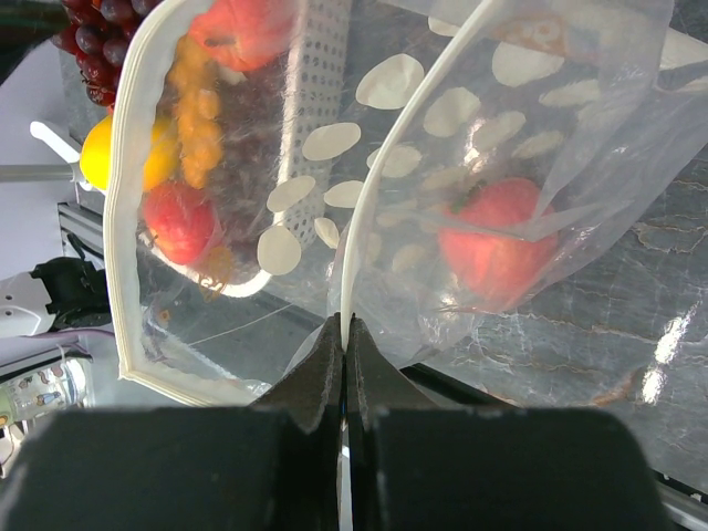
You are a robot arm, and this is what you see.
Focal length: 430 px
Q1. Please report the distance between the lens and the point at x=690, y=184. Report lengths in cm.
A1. 24.4

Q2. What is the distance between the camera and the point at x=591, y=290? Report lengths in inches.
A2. 11.3

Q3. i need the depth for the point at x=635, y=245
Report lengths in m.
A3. 0.267

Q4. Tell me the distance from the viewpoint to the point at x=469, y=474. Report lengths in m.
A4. 0.030

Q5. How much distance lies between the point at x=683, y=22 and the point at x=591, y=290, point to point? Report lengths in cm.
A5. 15.9

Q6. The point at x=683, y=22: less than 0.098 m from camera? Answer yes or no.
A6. no

